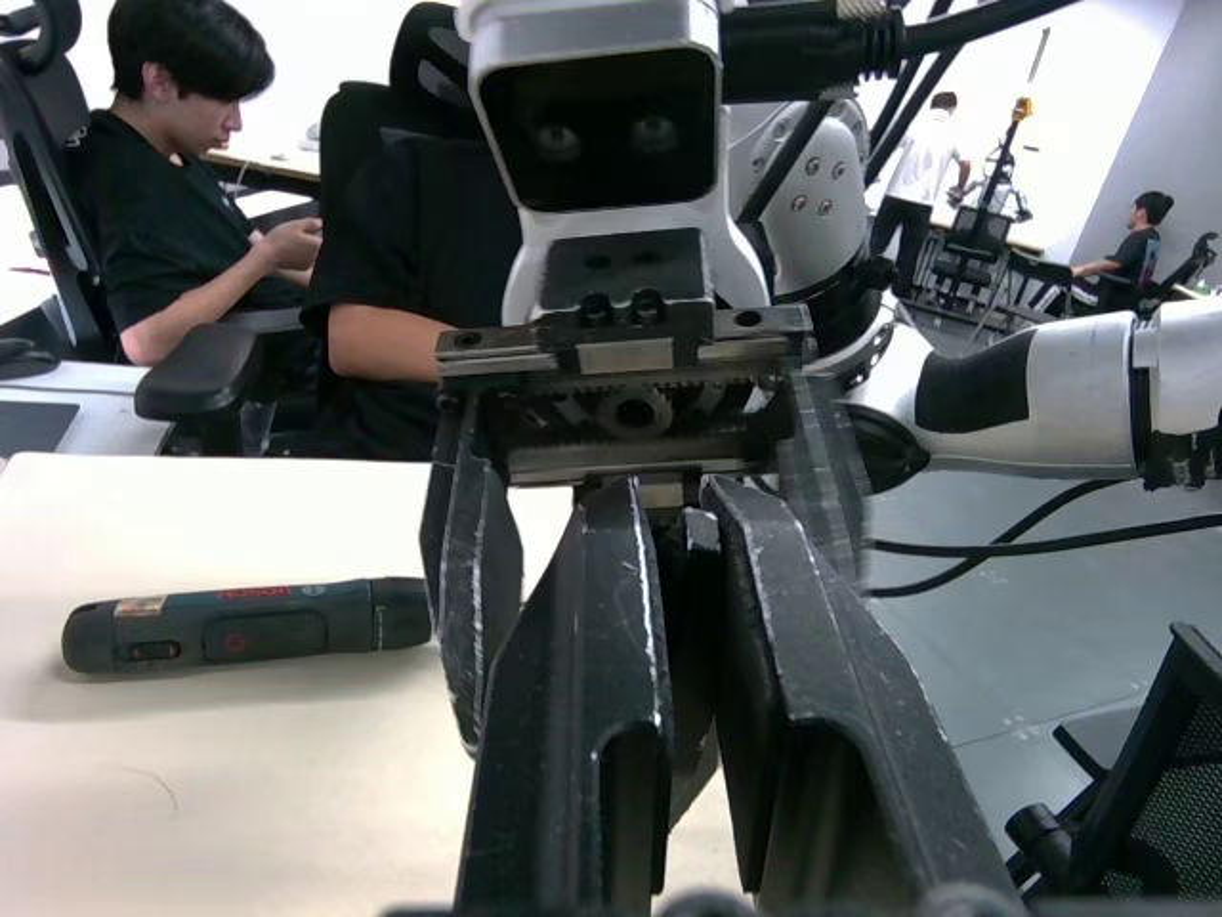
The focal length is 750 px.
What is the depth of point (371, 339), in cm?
92.2
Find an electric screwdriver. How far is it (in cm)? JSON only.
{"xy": [363, 616], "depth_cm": 38.0}
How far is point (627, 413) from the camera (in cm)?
15.1
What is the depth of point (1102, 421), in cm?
28.7
